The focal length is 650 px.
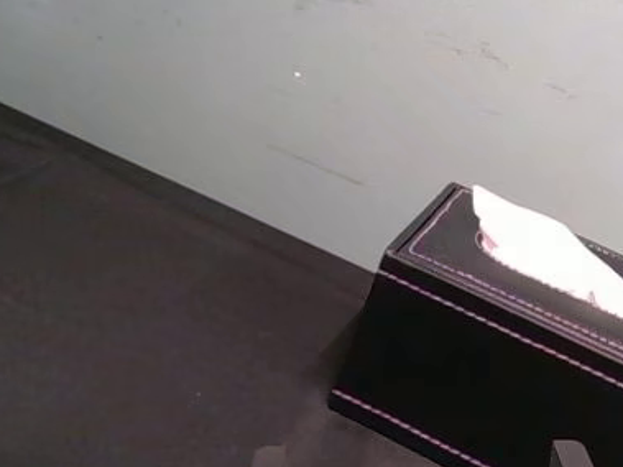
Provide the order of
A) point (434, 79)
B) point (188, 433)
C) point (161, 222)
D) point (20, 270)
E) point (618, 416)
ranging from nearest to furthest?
1. point (618, 416)
2. point (188, 433)
3. point (20, 270)
4. point (161, 222)
5. point (434, 79)

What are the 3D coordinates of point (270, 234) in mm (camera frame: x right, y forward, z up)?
(-29, 477, -1)

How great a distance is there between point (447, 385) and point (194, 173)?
588 millimetres

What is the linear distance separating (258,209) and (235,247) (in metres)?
0.360

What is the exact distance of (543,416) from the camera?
281mm

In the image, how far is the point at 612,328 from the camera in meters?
0.281

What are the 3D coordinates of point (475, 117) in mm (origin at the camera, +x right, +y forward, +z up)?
(168, 652, 118)

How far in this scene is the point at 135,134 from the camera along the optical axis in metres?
0.846

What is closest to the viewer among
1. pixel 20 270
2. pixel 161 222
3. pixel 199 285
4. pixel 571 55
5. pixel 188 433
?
pixel 188 433

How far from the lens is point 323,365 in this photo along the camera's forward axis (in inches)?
14.29

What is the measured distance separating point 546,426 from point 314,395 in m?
0.119

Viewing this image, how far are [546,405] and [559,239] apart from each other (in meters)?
0.086

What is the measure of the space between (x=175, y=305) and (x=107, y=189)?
0.446 feet

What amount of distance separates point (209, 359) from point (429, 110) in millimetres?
419

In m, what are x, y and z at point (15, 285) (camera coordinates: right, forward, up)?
(-0.155, 0.357, -0.028)

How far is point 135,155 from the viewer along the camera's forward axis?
0.858 metres

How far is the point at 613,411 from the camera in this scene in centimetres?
26.4

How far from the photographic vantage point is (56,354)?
1.046ft

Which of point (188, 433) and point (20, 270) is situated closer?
point (188, 433)

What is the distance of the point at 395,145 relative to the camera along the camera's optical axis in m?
0.700

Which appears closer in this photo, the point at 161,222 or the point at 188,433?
the point at 188,433

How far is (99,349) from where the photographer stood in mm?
330

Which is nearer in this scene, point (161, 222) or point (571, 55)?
point (161, 222)
